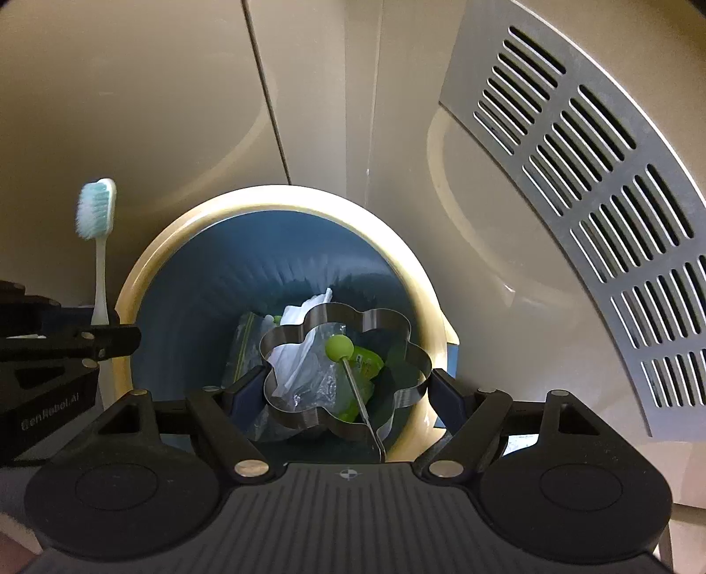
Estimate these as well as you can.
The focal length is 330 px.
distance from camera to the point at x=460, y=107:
6 inches
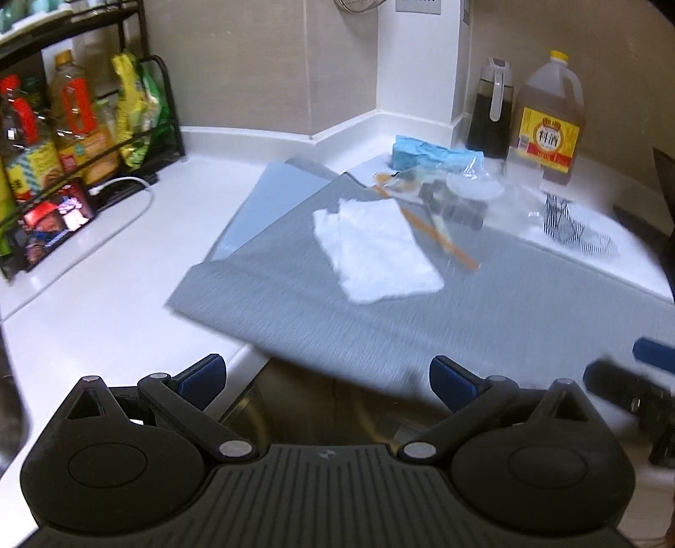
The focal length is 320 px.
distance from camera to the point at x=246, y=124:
18 inches
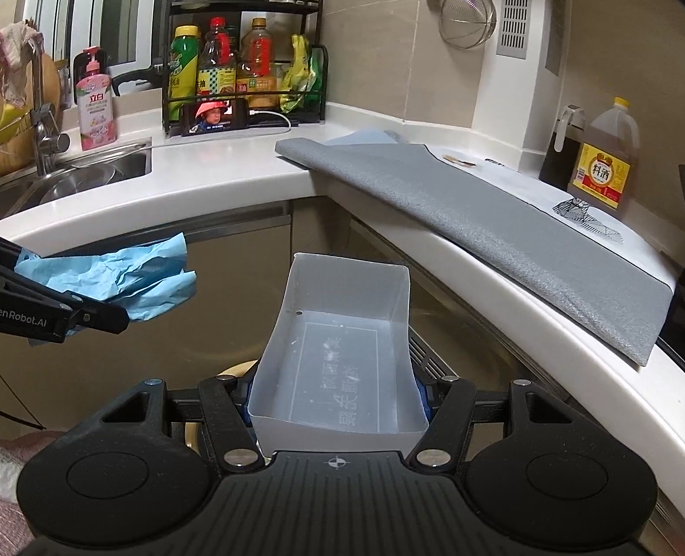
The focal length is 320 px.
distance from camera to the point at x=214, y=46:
22 inches
